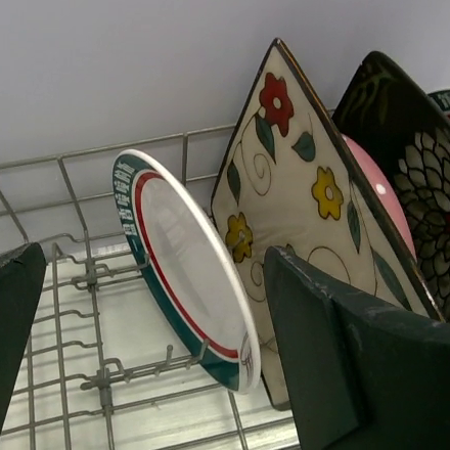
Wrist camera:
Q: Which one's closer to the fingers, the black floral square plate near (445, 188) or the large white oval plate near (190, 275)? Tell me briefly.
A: It's the large white oval plate.
